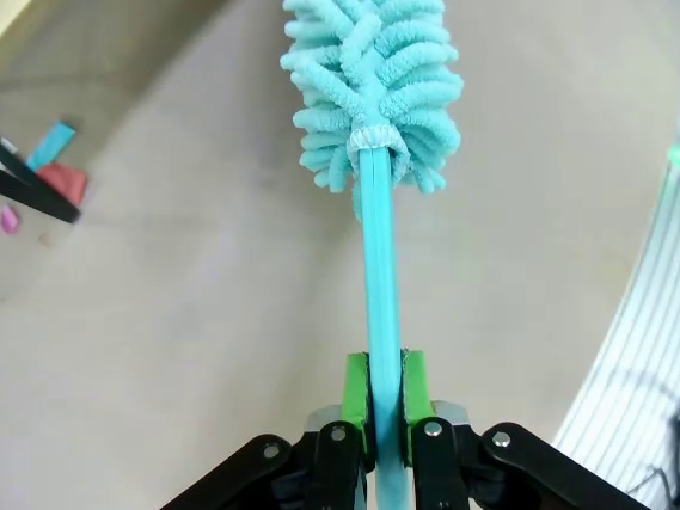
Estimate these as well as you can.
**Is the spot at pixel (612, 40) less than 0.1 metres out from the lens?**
No

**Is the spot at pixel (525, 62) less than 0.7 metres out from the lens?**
Yes

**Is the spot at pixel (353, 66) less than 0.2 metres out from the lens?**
Yes

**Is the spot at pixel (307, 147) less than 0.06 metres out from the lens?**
No

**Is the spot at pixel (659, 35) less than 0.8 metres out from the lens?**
Yes

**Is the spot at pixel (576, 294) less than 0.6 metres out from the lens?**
Yes

